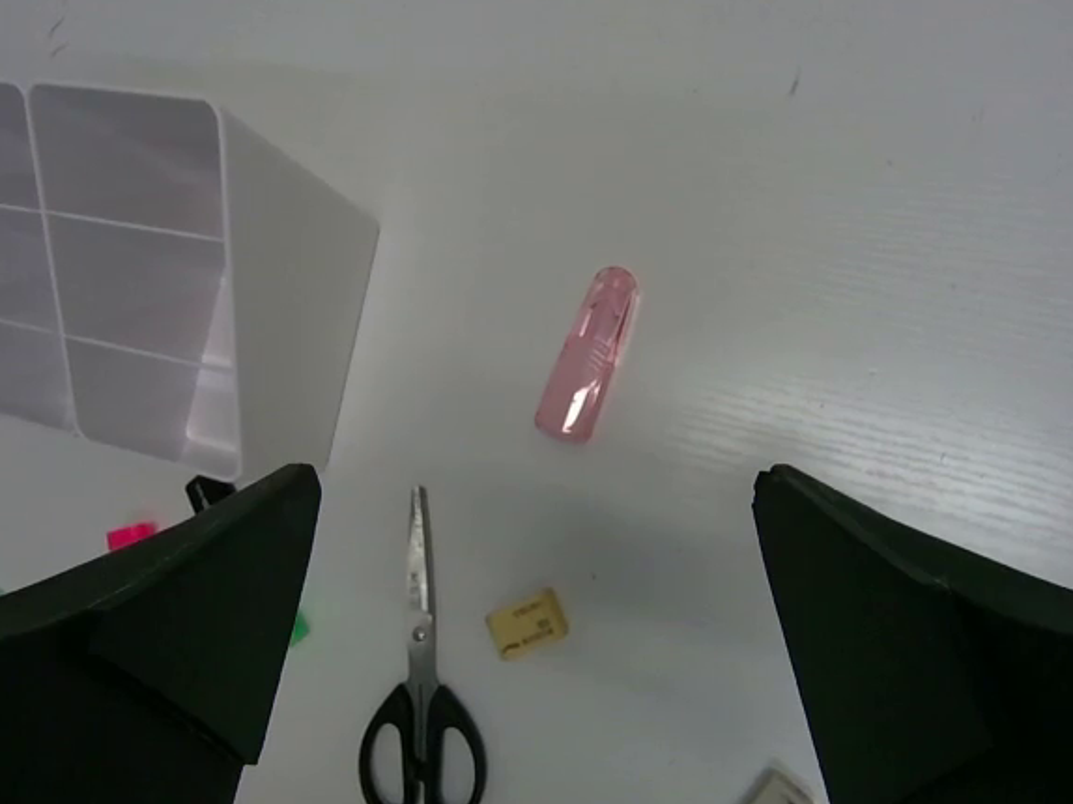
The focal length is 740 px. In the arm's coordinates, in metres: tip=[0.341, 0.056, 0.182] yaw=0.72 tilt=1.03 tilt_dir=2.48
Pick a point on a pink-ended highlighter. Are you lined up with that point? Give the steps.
Pink-ended highlighter: pixel (569, 408)
Going straight down, the gripper lands at: (670, 479)
Gap right in the picture ~ -0.044 m
Gap up in the picture ~ 0.033 m
Picture right, in the arm's axes = (cos(yaw), sin(yaw)) = (cos(0.72), sin(0.72)) = (0.752, 0.659)
Picture up, in the arm's axes = (-sin(yaw), cos(yaw)) = (-0.659, 0.752)
Move = gap right * picture right + gap up * picture up = -0.044 * (0.752, 0.659) + 0.033 * (-0.659, 0.752) = (-0.055, -0.004) m
Goal = tip + move = (0.341, 0.056) + (-0.055, -0.004) = (0.286, 0.052) m
Length of the move = sqrt((-0.055)**2 + (-0.004)**2) = 0.055 m
Lined up (within 0.02 m)? 0.055 >= 0.02, so no
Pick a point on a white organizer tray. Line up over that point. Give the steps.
White organizer tray: pixel (150, 279)
Going straight down, the gripper lands at: (670, 479)
Gap right in the picture ~ -0.245 m
Gap up in the picture ~ 0.101 m
Picture right, in the arm's axes = (cos(yaw), sin(yaw)) = (cos(0.72), sin(0.72)) = (0.752, 0.659)
Picture up, in the arm's axes = (-sin(yaw), cos(yaw)) = (-0.659, 0.752)
Move = gap right * picture right + gap up * picture up = -0.245 * (0.752, 0.659) + 0.101 * (-0.659, 0.752) = (-0.251, -0.086) m
Goal = tip + move = (0.341, 0.056) + (-0.251, -0.086) = (0.090, -0.030) m
Length of the move = sqrt((-0.251)**2 + (-0.086)**2) = 0.265 m
Lined up to begin with (within 0.02 m)? 0.265 >= 0.02, so no
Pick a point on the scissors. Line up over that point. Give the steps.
Scissors: pixel (425, 709)
Going straight down, the gripper lands at: (670, 479)
Gap right in the picture ~ -0.121 m
Gap up in the picture ~ -0.108 m
Picture right, in the arm's axes = (cos(yaw), sin(yaw)) = (cos(0.72), sin(0.72)) = (0.752, 0.659)
Picture up, in the arm's axes = (-sin(yaw), cos(yaw)) = (-0.659, 0.752)
Move = gap right * picture right + gap up * picture up = -0.121 * (0.752, 0.659) + (-0.108) * (-0.659, 0.752) = (-0.020, -0.161) m
Goal = tip + move = (0.341, 0.056) + (-0.020, -0.161) = (0.321, -0.105) m
Length of the move = sqrt((-0.020)**2 + (-0.161)**2) = 0.162 m
Lined up to begin with (within 0.02 m)? 0.162 >= 0.02, so no
